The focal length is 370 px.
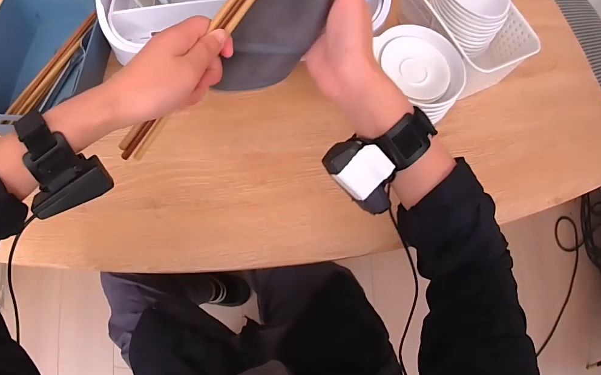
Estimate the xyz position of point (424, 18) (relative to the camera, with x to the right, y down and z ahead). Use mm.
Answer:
(176, -207, 439)

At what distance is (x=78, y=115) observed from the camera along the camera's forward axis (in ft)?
0.71

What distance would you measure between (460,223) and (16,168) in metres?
0.35

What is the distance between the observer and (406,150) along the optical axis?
296 millimetres

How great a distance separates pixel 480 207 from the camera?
0.30 metres

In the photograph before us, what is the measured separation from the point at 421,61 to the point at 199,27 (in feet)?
0.87

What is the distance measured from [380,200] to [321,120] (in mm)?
172

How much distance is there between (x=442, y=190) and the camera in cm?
31.3

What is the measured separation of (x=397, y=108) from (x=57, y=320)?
1298 mm

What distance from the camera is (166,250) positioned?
0.39 meters

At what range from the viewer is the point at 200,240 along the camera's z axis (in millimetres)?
394

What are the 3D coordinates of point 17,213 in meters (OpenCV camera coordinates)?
(-0.198, 0.029, 0.211)

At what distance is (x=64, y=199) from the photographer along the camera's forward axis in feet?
0.83

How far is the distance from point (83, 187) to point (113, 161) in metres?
0.16

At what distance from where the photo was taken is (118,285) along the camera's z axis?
64.3 cm

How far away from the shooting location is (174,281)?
0.74m

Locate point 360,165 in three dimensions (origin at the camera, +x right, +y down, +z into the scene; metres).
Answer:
(0.050, -0.016, 0.303)
